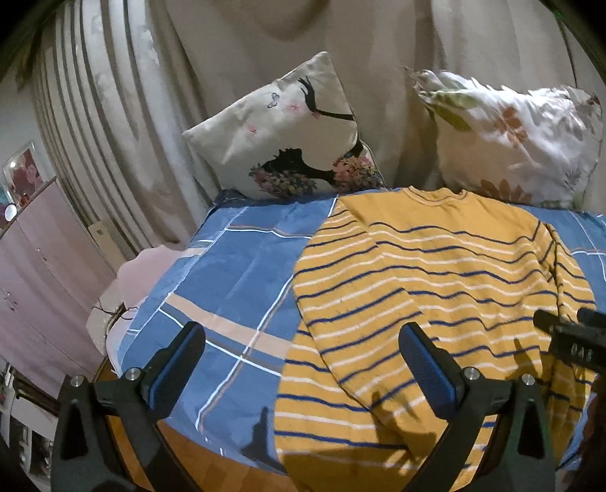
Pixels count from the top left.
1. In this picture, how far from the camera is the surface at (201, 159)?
about 560mm
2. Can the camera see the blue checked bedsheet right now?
yes
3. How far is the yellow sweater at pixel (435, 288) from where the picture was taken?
about 260mm
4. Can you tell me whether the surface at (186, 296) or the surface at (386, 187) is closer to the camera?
the surface at (186, 296)
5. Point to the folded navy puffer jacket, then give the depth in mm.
not found
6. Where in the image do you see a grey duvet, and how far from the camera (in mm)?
not in view
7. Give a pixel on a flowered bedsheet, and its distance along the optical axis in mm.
no flowered bedsheet in view
